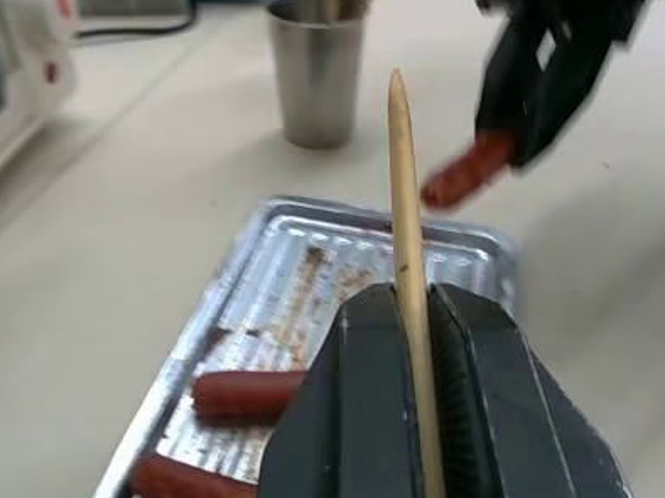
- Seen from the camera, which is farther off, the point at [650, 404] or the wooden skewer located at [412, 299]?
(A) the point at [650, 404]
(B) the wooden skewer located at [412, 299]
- (A) the point at [650, 404]
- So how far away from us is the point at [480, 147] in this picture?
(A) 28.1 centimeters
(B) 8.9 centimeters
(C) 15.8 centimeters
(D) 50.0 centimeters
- (A) 28.1 centimeters
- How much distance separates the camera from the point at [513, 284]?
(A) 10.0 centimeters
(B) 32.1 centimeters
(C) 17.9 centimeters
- (B) 32.1 centimeters
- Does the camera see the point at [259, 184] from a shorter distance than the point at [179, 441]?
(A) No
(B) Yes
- (A) No
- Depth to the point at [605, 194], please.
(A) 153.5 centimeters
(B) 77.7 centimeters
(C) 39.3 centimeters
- (C) 39.3 centimeters
